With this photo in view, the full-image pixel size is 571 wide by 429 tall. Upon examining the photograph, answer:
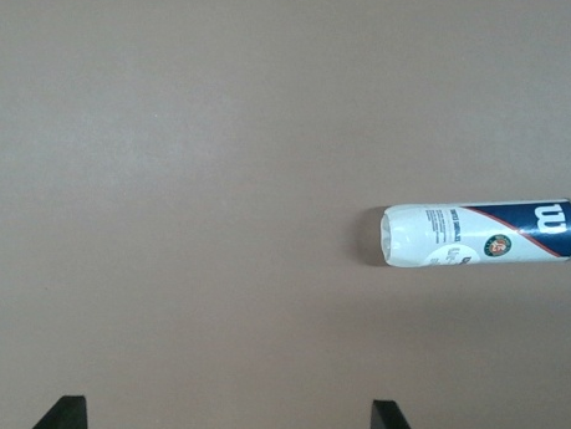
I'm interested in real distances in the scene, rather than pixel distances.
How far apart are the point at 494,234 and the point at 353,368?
0.809 feet

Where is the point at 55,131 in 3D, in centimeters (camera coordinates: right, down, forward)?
(-29.9, -10.8, 61.6)

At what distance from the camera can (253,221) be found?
62.4 cm

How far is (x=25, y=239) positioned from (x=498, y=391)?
26.04 inches

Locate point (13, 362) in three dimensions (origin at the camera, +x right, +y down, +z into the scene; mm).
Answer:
(-377, 204, 633)

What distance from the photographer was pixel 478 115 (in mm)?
619

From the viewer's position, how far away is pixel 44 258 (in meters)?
0.62

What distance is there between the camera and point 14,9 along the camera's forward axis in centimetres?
60.7

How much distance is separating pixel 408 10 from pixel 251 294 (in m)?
0.40

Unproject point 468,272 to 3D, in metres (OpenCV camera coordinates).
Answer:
(0.236, 0.076, 0.630)

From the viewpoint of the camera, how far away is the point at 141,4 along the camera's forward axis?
1.995 ft

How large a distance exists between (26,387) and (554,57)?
811mm

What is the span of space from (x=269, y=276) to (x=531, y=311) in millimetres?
344

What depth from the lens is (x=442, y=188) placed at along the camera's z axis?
2.046 ft

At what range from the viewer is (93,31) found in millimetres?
609

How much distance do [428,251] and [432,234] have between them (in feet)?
0.07

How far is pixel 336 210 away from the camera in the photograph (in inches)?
24.58

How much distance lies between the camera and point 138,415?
63.8 centimetres
